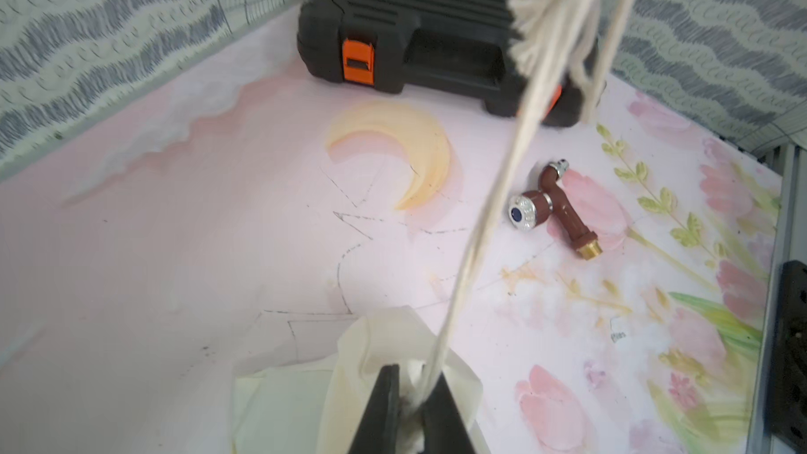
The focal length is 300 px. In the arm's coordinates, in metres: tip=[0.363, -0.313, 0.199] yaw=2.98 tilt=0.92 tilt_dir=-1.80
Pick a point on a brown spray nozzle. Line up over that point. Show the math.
Brown spray nozzle: at (532, 205)
Where the gripper would land: (410, 381)
Offset right in the picture ≈ 0.141 m
Offset up in the picture ≈ 0.146 m
Picture right, in the arm's axes = (cos(yaw), sin(yaw)) = (cos(2.98), sin(2.98)) = (-0.987, 0.161)
Picture up, in the arm's axes = (-sin(yaw), cos(yaw)) = (-0.161, -0.987)
Move = offset right × picture right + offset up × picture up = 0.141 × (-0.987, 0.161) + 0.146 × (-0.161, -0.987) = (-0.163, -0.121) m
Goal = tip + move = (0.363, -0.313) + (-0.163, -0.121) = (0.200, -0.434) m
Distance to move = √((-0.163)² + (-0.121)²) = 0.203 m
Lined up before moving (within 0.02 m)? 0.203 ≥ 0.02, so no
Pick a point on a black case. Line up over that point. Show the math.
Black case: at (437, 32)
Where the gripper would land: (410, 381)
Offset right in the picture ≈ 0.044 m
Offset up in the picture ≈ 0.339 m
Picture right, in the arm's axes = (cos(yaw), sin(yaw)) = (cos(2.98), sin(2.98)) = (-0.987, 0.161)
Picture up, in the arm's axes = (-sin(yaw), cos(yaw)) = (-0.161, -0.987)
Move = offset right × picture right + offset up × picture up = 0.044 × (-0.987, 0.161) + 0.339 × (-0.161, -0.987) = (-0.098, -0.328) m
Goal = tip + move = (0.363, -0.313) + (-0.098, -0.328) = (0.265, -0.641) m
Distance to move = √((-0.098)² + (-0.328)²) = 0.342 m
Lined up before moving (within 0.02 m)? 0.342 ≥ 0.02, so no
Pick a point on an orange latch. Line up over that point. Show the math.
Orange latch: at (358, 52)
Where the gripper would land: (410, 381)
Offset right in the picture ≈ -0.048 m
Offset up in the picture ≈ 0.308 m
Picture right, in the arm's axes = (cos(yaw), sin(yaw)) = (cos(2.98), sin(2.98)) = (-0.987, 0.161)
Picture up, in the arm's axes = (-sin(yaw), cos(yaw)) = (-0.161, -0.987)
Move = offset right × picture right + offset up × picture up = -0.048 × (-0.987, 0.161) + 0.308 × (-0.161, -0.987) = (-0.002, -0.312) m
Goal = tip + move = (0.363, -0.313) + (-0.002, -0.312) = (0.361, -0.625) m
Distance to move = √((-0.002)² + (-0.312)²) = 0.312 m
Lined up before moving (within 0.02 m)? 0.312 ≥ 0.02, so no
